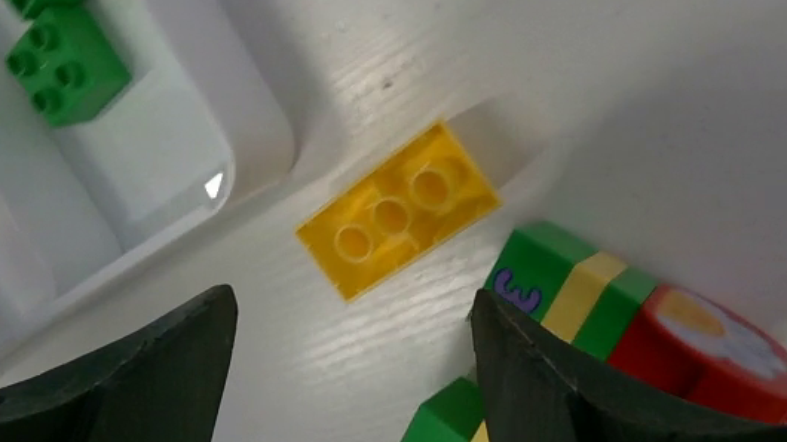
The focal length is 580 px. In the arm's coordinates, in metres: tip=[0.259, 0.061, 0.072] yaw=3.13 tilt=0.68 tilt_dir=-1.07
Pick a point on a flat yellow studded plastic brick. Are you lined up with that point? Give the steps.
Flat yellow studded plastic brick: at (398, 211)
Where the gripper would land if lowered vertically: (405, 253)
Error right in the picture ≈ -0.002 m
Error up in the picture ≈ 0.014 m
Picture right, in the arm's axes = (cos(yaw), sin(yaw)) = (cos(3.13), sin(3.13)) = (-1.000, 0.012)
Picture up, in the arm's axes = (-sin(yaw), cos(yaw)) = (-0.012, -1.000)
Move = error right * picture right + error up * picture up = -0.002 * (-1.000, 0.012) + 0.014 * (-0.012, -1.000) = (0.002, -0.014) m
Target = tip + move = (0.259, 0.061) + (0.002, -0.014) = (0.261, 0.047) m
Length of the move = sqrt(0.002^2 + (-0.014)^2) = 0.014 m
Lined up (within 0.02 m)? 0.014 < 0.02, so yes
